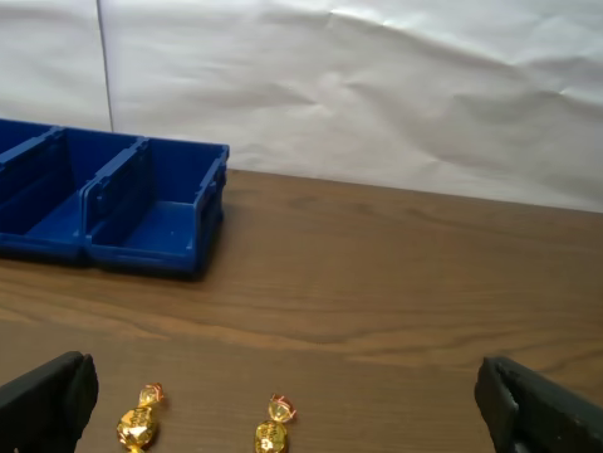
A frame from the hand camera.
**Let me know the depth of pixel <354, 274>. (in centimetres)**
That's 42.5 cm.

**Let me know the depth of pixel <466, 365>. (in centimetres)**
That's 33.5 cm.

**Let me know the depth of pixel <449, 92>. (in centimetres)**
That's 55.8 cm.

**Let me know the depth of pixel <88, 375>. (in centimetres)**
That's 9.3 cm.

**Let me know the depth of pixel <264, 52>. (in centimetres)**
That's 53.7 cm.

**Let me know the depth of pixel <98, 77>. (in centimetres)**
That's 55.7 cm.

